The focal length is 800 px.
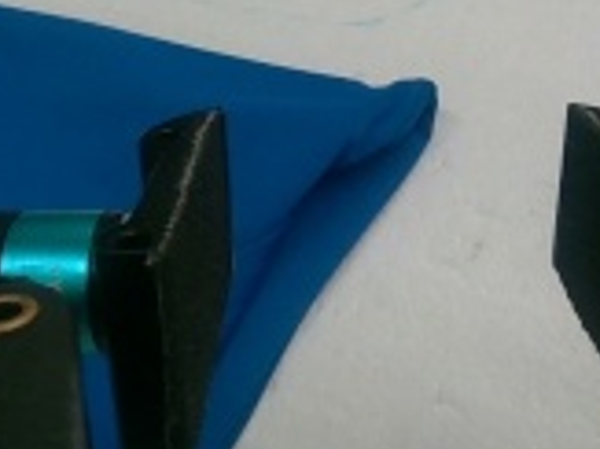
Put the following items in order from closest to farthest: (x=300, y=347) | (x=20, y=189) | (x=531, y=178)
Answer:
(x=300, y=347) < (x=531, y=178) < (x=20, y=189)

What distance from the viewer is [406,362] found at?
18.5cm

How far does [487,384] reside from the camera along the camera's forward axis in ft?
0.584

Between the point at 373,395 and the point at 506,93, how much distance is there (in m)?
0.107

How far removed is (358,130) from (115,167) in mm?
73

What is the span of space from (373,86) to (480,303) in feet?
0.278

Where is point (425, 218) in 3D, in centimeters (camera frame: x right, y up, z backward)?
(3.3, 0.2, -21.2)

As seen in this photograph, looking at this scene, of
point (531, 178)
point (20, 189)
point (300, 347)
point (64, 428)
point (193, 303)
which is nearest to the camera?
point (64, 428)

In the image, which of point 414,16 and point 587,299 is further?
point 414,16

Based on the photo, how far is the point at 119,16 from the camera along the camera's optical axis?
0.302m

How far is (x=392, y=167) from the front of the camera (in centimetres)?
22.2

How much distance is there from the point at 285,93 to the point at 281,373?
3.72 inches

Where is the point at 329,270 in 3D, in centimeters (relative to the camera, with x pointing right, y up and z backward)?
(0.7, -1.1, -20.1)

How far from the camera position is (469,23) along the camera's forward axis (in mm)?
264

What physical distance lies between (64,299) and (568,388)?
13.0 cm

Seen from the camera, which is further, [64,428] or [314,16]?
[314,16]

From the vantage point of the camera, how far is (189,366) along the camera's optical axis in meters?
0.087

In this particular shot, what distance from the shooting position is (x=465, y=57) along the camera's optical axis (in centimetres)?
25.3

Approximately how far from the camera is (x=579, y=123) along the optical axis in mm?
103

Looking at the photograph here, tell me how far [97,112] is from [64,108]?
0.012 m

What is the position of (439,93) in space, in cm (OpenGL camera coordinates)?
(4.3, 4.0, -24.4)

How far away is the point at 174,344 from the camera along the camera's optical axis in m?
0.082

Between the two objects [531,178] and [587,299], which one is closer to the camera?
[587,299]
